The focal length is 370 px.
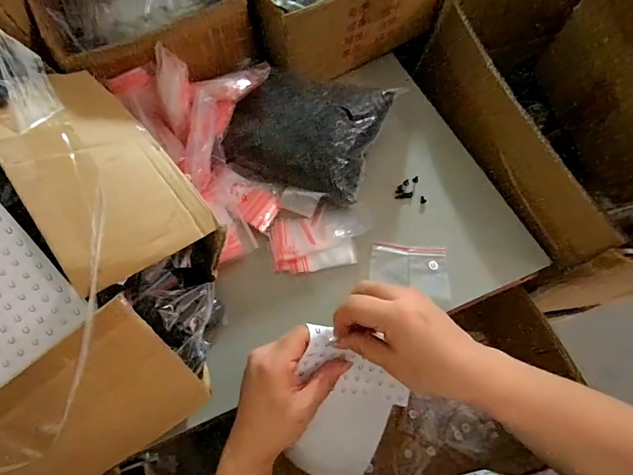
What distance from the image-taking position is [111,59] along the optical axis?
0.39m

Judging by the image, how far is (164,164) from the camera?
0.33m

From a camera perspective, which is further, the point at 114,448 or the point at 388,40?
the point at 388,40

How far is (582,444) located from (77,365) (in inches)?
15.28

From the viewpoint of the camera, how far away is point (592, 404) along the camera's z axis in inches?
12.34

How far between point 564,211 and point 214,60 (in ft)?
1.40

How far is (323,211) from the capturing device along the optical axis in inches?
16.88

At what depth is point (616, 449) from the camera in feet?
1.00

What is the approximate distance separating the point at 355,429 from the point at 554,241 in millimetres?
300

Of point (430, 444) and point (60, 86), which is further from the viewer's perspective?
point (430, 444)

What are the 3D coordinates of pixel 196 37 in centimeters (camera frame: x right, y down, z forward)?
(-13.9, -22.9, 41.9)

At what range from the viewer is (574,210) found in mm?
400

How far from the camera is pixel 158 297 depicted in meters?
0.34

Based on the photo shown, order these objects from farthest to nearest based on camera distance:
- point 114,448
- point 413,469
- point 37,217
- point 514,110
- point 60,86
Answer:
point 413,469
point 514,110
point 60,86
point 114,448
point 37,217

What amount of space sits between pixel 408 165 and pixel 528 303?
21.4 cm

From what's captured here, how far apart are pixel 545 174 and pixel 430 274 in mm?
163

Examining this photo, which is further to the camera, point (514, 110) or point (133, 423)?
point (514, 110)

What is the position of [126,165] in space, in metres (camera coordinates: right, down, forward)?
(-0.164, -0.062, 0.310)

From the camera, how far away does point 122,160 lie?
31.1cm

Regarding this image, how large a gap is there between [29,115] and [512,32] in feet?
2.42

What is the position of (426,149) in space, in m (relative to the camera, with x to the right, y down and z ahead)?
(0.136, -0.111, 0.479)

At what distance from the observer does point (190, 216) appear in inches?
12.38

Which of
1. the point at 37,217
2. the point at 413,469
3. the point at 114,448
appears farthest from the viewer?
the point at 413,469
